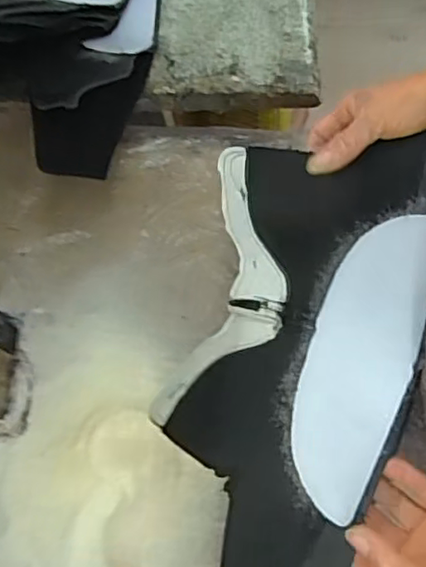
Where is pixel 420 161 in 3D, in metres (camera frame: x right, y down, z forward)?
(0.139, -0.081, 0.393)

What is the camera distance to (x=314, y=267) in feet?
1.516

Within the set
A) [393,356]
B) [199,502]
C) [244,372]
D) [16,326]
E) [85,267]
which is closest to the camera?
[16,326]

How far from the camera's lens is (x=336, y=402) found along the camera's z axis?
0.436 meters

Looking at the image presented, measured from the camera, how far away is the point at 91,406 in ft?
2.081

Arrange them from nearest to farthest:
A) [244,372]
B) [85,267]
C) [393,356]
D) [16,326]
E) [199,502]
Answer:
1. [16,326]
2. [393,356]
3. [244,372]
4. [199,502]
5. [85,267]

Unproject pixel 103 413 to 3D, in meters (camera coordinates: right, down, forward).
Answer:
(-0.104, 0.122, 0.628)

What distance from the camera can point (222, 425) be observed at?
1.597ft

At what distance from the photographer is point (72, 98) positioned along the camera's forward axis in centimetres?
51.3

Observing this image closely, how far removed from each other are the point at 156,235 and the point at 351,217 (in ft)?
0.938

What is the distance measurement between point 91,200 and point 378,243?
37.8cm

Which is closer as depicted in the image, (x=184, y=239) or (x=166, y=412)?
(x=166, y=412)

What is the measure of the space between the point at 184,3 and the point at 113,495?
0.525 metres

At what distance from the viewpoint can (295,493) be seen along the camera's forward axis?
0.425m

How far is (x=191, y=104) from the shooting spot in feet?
2.204

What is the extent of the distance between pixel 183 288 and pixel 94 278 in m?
0.093

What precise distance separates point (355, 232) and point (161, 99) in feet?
1.077

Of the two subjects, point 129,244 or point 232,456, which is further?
point 129,244

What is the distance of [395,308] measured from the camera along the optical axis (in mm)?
424

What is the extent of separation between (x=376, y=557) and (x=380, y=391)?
10.4 cm

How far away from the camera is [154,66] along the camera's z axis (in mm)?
664

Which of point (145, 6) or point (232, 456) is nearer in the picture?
point (232, 456)

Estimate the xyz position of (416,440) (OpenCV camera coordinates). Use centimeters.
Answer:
(18.3, 13.9, 55.8)
